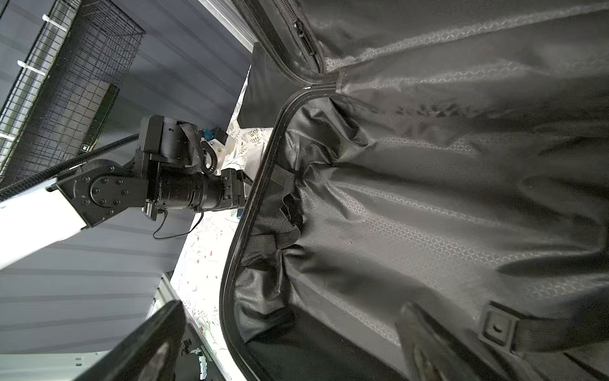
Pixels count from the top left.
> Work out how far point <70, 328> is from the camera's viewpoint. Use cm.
50.2
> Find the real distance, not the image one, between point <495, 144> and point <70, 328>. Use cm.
87.8
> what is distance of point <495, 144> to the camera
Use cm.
23.4
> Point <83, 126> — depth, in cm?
35.8
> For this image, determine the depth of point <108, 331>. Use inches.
22.2
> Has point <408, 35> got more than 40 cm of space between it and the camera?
No.
